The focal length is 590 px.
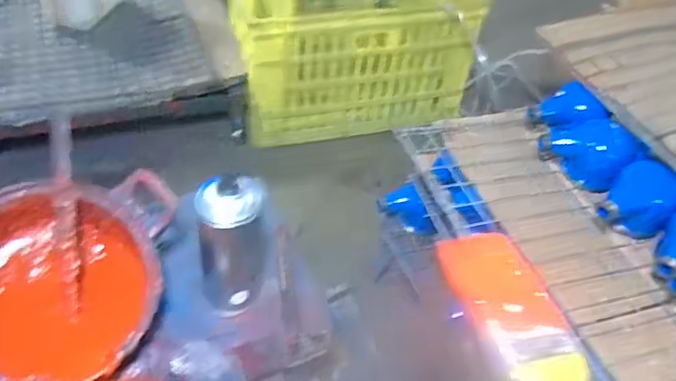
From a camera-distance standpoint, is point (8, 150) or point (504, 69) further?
point (504, 69)

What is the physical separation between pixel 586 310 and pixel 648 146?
0.247 metres

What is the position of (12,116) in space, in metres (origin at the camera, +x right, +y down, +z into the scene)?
(-0.593, -0.135, 1.077)

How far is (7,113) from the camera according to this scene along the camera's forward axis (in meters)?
1.078

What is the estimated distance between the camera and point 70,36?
1.240m

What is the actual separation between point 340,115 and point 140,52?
0.442 m

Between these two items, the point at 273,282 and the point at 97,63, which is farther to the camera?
the point at 97,63

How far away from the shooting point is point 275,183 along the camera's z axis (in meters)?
1.226

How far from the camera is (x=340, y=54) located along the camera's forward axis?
114.6 centimetres

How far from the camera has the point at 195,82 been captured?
3.750ft

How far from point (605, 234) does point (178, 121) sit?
0.812m

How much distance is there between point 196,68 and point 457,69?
1.796ft

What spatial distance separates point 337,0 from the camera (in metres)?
1.369

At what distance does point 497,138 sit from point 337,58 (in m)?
0.420

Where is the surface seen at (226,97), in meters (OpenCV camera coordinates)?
(-0.223, -0.185, 1.174)

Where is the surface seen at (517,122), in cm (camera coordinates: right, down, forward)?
(26.3, -10.0, 86.2)

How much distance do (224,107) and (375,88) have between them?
12.38 inches

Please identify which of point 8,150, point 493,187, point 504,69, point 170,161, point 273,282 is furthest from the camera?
point 504,69

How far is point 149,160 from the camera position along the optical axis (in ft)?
3.889

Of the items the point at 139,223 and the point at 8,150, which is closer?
the point at 139,223

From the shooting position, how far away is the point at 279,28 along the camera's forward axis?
1.054 m

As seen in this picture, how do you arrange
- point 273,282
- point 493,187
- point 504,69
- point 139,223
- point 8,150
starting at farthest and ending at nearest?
point 504,69 → point 8,150 → point 493,187 → point 273,282 → point 139,223

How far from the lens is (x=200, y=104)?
116.3 centimetres
